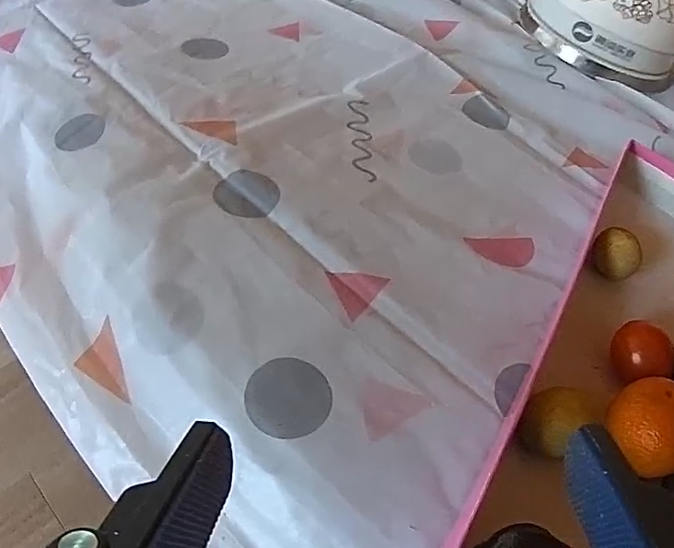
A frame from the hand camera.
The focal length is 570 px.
Operator: How much depth separates pixel (x=214, y=396) from pixel (x=459, y=227), in centimeters? Return JSON.
Robot: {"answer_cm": 7.2}
Operator: Tell me the distance between pixel (x=598, y=247) and pixel (x=621, y=407). Report lengths in centimeters. Return JSON.
Robot: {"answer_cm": 9.5}
Operator: What's the depth of pixel (x=621, y=407) in this frame, in centimeters? Return JSON.
Robot: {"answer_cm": 18.5}
Operator: closer to camera: pixel (x=598, y=247) or pixel (x=658, y=134)? Return JSON.
Robot: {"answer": "pixel (x=598, y=247)"}
